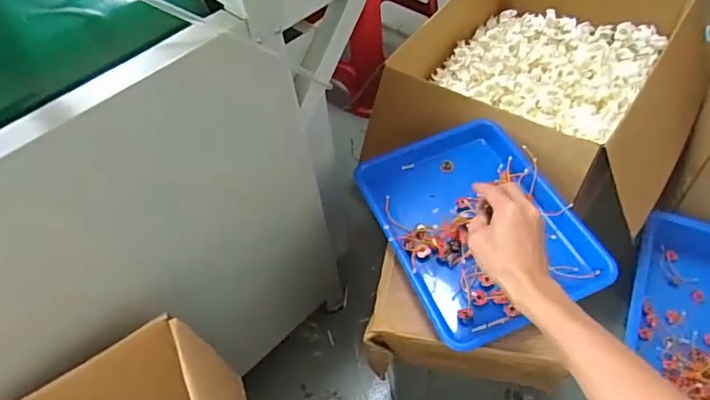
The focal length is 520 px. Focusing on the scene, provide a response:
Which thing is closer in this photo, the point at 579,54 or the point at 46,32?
the point at 46,32

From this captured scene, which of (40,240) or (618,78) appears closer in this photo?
(40,240)

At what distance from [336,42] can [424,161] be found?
0.255m

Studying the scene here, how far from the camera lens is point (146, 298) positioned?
84.0cm

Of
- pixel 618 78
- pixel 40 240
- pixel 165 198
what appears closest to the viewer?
pixel 40 240

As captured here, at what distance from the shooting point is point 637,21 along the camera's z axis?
1136 mm

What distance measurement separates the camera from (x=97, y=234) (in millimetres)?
808

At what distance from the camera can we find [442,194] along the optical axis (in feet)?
2.640

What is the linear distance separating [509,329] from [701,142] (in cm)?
62.6

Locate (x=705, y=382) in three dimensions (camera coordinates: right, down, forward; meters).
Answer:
(0.576, 0.300, 0.861)

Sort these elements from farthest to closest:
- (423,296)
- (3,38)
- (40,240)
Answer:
(40,240) > (423,296) > (3,38)

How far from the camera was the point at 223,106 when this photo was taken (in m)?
0.861

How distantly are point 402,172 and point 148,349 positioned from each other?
484mm

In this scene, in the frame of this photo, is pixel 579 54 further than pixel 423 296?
Yes

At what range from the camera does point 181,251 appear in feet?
2.834

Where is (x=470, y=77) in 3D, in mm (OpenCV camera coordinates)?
(251, -265, 1138)

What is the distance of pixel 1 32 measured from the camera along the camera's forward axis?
0.520 metres

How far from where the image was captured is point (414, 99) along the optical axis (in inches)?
37.75

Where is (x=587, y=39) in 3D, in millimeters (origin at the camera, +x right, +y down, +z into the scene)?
(536, -371, 1210)

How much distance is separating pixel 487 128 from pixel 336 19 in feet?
0.994

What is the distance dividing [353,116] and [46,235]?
0.781m

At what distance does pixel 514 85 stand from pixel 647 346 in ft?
1.953

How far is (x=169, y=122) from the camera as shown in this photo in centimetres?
84.0
